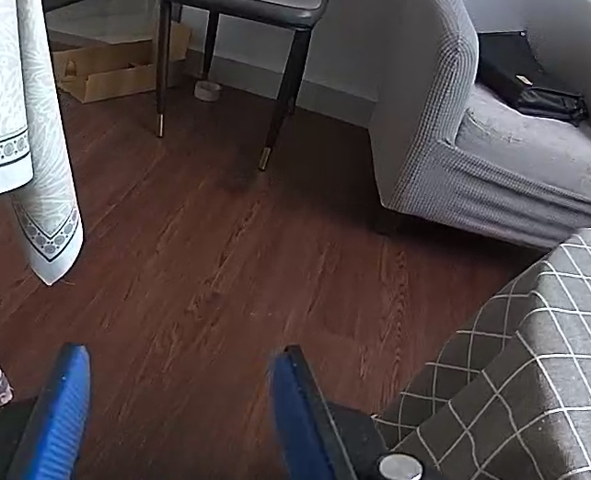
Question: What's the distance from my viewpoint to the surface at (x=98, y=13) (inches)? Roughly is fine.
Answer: Its depth is about 90in.

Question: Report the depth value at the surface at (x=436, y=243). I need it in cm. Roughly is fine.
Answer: It's about 138cm away.

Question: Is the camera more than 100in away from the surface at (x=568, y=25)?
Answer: no

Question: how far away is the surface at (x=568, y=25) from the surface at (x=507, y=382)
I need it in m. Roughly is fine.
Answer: Straight line: 1.41m.

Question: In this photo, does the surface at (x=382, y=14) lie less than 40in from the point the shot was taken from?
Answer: no

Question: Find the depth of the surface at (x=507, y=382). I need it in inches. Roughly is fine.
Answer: About 13in from the camera.

